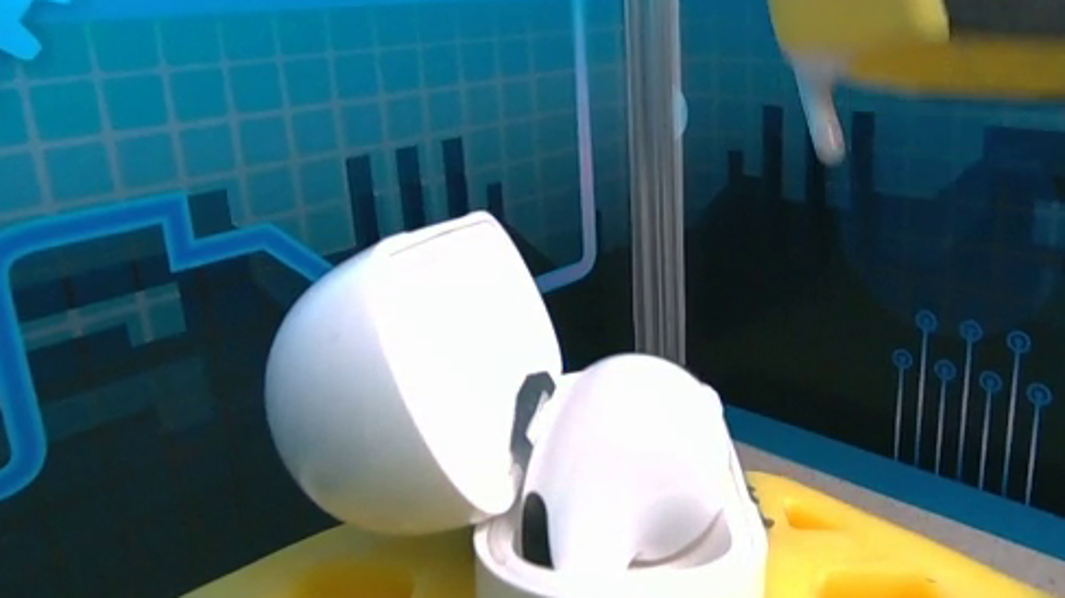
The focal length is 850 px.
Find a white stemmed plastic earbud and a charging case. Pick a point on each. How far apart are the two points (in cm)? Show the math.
White stemmed plastic earbud: pixel (629, 483), depth: about 6.0 cm
Charging case: pixel (404, 356), depth: about 5.4 cm
Difference across the image: about 1.8 cm
Depth difference = 6.0 - 5.4 = 0.6 cm
Straight-line distance = sqrt(difference across the image^2 + depth difference^2) = sqrt(1.8^2 + 0.6^2) = 1.9 cm
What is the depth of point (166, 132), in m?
0.521
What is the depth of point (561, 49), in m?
0.754
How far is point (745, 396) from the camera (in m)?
0.848
